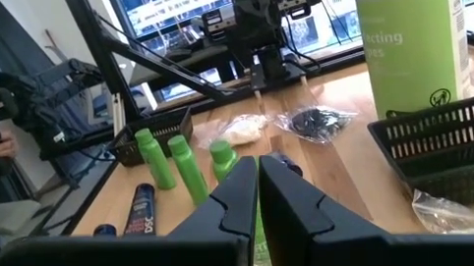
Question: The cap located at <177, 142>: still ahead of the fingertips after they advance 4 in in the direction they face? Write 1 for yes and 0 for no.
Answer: 1

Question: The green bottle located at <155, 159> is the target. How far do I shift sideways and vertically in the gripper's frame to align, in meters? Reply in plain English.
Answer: In gripper coordinates, pointing the fingers straight at the green bottle located at <155, 159> calls for a shift of 0.122 m to the left and 0.176 m down.

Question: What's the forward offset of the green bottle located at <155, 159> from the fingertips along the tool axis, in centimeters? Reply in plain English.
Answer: The gripper's remaining advance to be level with the green bottle located at <155, 159> is 32.1 cm.

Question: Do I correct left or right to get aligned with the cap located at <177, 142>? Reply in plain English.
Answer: For alignment with the cap located at <177, 142>, the direction of travel is left.

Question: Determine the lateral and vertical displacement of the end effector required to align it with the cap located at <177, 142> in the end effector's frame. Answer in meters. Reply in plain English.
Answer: The alignment correction needed for the cap located at <177, 142> in the tool frame is 0.077 m to the left and 0.118 m down.

